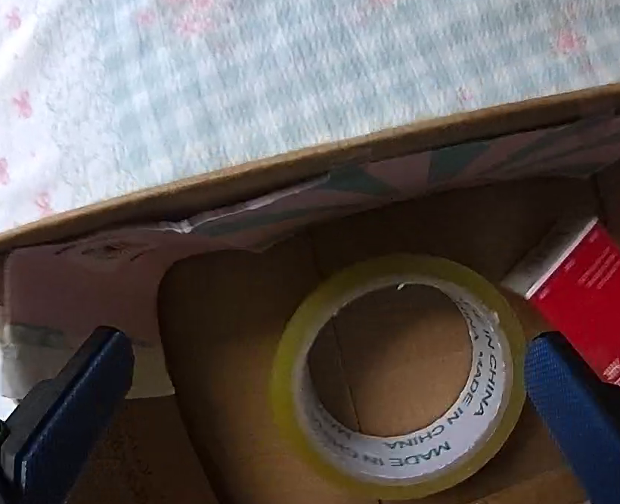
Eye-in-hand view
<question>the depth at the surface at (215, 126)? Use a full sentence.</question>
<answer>The camera sees the surface at (215, 126) at a depth of 20.4 cm.</answer>
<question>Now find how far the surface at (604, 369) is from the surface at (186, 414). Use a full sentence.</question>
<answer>Between the surface at (186, 414) and the surface at (604, 369), the distance is 17.9 cm.</answer>
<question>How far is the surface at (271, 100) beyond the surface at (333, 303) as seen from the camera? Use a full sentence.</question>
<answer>The range offset of the surface at (271, 100) beyond the surface at (333, 303) is 4.0 cm.</answer>
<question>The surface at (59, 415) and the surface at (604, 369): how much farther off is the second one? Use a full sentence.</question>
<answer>The extra depth of the surface at (604, 369) over the surface at (59, 415) is 7.3 cm.</answer>
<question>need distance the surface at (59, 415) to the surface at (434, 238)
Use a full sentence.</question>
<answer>Measured in 3D, the distance from the surface at (59, 415) to the surface at (434, 238) is 15.5 cm.</answer>
